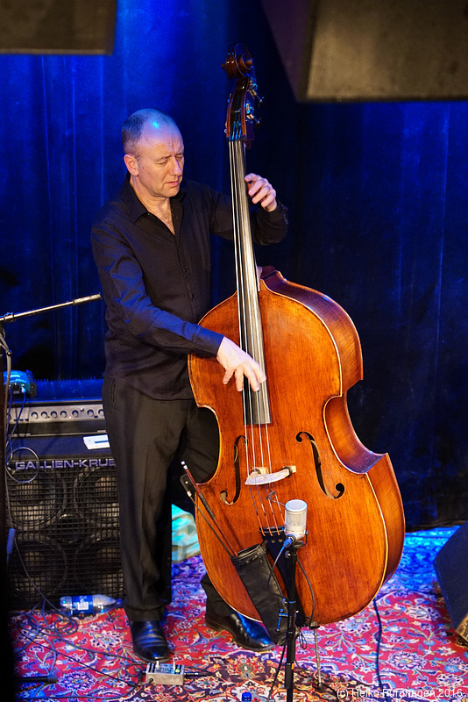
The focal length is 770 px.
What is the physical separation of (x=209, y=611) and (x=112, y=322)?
3.77ft

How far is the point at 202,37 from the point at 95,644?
2.53 metres

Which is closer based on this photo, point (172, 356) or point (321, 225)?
point (172, 356)

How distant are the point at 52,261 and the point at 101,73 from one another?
2.76 ft

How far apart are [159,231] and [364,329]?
143 cm

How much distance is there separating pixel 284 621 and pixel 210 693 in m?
0.45

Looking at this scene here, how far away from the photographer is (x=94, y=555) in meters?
3.04

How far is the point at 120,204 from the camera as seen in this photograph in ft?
8.57

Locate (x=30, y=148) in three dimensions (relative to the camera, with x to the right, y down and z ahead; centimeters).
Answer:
(-89, -88, 336)

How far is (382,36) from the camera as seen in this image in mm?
3215

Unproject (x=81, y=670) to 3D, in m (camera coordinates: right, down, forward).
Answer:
(-0.52, 1.10, 2.66)

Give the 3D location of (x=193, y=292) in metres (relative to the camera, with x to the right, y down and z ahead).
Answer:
(-0.14, -0.20, 2.64)

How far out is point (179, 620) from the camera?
2.98 metres

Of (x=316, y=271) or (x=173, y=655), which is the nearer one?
(x=173, y=655)

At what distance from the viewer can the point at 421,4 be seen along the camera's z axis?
3.21 metres

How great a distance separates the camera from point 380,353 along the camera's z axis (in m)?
3.72

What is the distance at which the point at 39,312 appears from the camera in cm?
262

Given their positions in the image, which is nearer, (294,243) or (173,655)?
(173,655)

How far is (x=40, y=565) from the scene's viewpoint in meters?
3.03

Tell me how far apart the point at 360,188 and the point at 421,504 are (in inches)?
62.1

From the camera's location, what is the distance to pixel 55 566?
3.03m
